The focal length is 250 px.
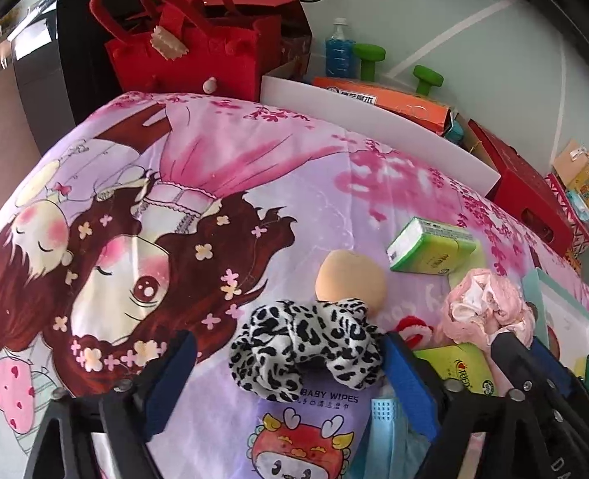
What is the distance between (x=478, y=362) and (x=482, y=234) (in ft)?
0.641

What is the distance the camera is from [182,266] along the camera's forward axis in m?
0.157

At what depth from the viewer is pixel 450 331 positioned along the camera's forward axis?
0.437 ft

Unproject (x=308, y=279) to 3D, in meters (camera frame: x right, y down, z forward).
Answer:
(0.009, 0.026, 0.169)

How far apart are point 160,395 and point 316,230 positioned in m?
0.158

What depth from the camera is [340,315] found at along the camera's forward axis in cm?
10.5

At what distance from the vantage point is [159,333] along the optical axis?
0.128 m

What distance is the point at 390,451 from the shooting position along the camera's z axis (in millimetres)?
83

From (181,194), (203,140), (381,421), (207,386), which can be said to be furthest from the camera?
(203,140)

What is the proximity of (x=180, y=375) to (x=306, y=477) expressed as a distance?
0.069 meters

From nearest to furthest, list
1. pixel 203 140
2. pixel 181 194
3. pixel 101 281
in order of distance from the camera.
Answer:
pixel 101 281, pixel 181 194, pixel 203 140

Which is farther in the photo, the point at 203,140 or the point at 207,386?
the point at 203,140

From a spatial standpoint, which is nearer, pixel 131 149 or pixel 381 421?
pixel 381 421

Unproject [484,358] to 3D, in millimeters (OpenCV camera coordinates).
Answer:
(127, 74, 118)

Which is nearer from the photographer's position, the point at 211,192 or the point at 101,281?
the point at 101,281

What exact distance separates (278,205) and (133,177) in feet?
0.448

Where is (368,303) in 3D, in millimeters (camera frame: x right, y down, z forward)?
(48, 40, 155)

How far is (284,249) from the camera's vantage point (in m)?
0.180

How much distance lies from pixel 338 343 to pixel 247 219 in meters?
0.123

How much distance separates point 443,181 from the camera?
0.994 feet

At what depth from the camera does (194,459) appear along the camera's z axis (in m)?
0.088

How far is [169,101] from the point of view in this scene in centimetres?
29.4

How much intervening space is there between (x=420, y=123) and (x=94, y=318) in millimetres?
432
